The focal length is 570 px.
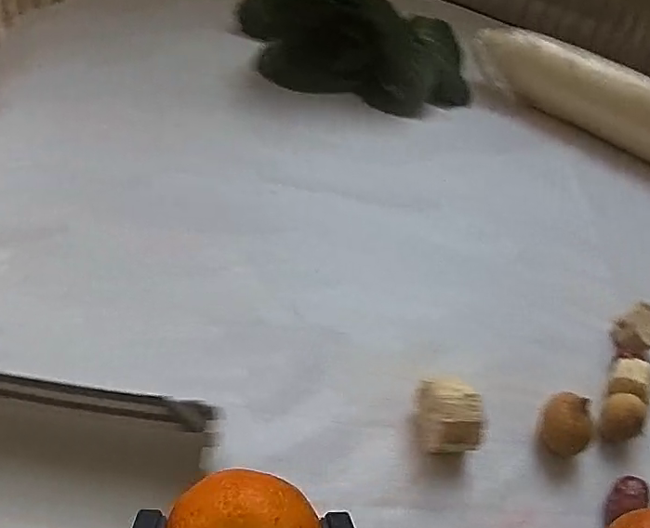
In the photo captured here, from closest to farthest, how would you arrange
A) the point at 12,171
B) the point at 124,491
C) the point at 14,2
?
the point at 124,491, the point at 12,171, the point at 14,2

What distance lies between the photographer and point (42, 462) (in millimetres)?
190

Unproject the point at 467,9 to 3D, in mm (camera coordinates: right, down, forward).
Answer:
(160, -284, 576)

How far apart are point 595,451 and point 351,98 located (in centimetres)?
27.7

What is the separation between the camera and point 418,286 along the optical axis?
290mm

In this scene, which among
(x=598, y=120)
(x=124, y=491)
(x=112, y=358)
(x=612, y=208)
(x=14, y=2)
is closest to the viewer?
(x=124, y=491)

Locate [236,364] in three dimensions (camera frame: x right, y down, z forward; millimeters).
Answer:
(-37, 43, 239)

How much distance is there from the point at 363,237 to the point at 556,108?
9.73 inches

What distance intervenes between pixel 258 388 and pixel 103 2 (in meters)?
0.405

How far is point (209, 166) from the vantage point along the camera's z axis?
0.323m

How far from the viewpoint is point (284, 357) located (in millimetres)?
246

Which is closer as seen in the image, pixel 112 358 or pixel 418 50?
pixel 112 358

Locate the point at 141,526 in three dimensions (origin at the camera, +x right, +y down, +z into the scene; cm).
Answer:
(-3.6, 5.2, 10.1)

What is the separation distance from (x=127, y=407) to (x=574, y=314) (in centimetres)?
24.2

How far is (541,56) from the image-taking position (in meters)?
0.413

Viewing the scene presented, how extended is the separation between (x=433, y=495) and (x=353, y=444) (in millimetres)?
39

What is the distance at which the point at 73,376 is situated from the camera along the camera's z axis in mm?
220

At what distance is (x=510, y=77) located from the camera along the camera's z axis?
1.411ft

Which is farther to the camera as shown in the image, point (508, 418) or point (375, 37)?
point (375, 37)

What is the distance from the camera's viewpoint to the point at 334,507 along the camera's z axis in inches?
8.08

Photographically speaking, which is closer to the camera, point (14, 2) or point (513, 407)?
point (513, 407)

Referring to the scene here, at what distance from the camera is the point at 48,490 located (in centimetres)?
18.3

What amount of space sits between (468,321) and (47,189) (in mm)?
235
